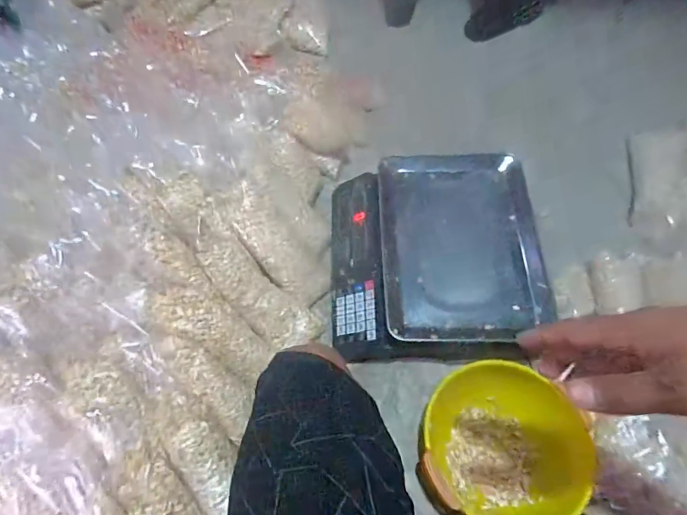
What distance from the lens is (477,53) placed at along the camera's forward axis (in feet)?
3.845

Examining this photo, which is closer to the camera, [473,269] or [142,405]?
[142,405]

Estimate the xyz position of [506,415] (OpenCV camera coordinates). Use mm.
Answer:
(253, 248, 679)

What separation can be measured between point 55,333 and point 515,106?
1.148 m

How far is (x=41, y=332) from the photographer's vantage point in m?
0.557

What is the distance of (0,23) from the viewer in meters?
0.939

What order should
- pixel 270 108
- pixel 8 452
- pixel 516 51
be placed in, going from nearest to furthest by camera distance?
1. pixel 8 452
2. pixel 270 108
3. pixel 516 51

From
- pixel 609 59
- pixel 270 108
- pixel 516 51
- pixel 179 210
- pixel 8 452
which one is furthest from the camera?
pixel 516 51

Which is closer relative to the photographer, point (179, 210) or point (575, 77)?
point (179, 210)

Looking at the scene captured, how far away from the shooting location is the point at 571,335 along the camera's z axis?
1.089 feet

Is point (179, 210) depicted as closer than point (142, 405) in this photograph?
No

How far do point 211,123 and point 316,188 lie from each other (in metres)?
0.229

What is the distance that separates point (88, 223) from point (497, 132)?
1043 millimetres

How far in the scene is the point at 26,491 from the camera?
493mm

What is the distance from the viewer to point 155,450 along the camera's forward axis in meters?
0.558

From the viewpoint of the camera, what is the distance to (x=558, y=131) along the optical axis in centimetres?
109.1

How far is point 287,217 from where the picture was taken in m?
0.737

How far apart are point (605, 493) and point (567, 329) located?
1.294ft

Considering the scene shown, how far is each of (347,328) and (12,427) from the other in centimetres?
47.0

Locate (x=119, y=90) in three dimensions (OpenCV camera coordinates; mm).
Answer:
(-437, -325, 807)

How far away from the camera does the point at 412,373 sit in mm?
679

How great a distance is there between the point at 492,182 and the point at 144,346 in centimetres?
60.8

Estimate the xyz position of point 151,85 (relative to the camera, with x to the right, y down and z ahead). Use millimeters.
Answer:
(-379, -339, 823)
